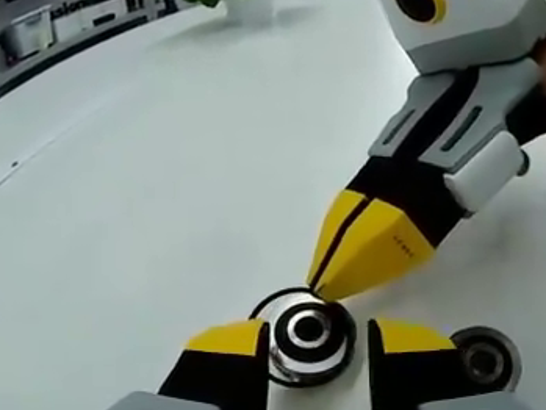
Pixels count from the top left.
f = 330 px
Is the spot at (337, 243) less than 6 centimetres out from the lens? No
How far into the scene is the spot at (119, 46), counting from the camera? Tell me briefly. About 79.3 centimetres.
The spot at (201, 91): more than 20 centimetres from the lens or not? Yes
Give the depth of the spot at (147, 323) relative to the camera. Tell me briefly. The depth is 17.5 centimetres.
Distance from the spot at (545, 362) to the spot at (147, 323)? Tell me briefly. Best guess: 21.6 centimetres.
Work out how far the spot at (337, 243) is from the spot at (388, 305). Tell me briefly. Estimated: 5.6 centimetres.
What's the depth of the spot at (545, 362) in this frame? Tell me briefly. That's 11.3 centimetres.
